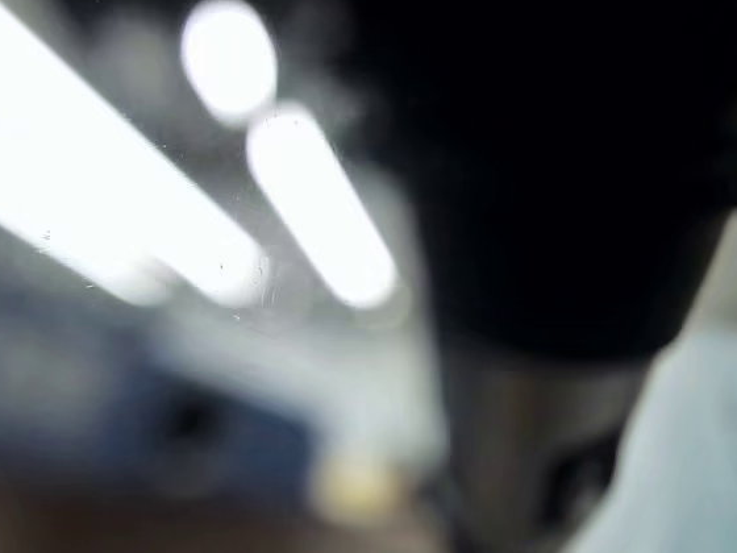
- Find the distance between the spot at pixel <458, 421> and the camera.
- 3.3 in
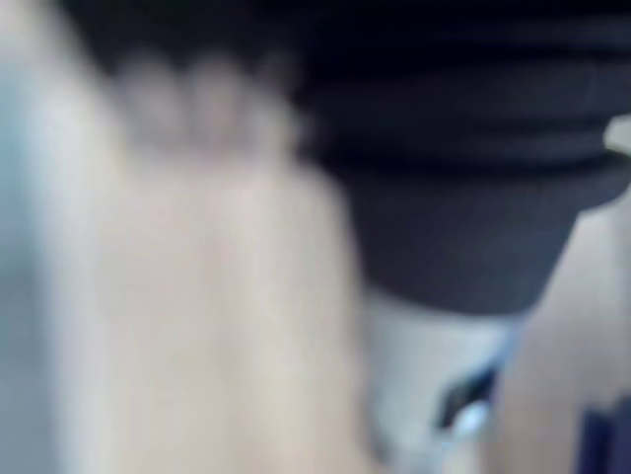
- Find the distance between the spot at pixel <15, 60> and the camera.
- 12.8 in
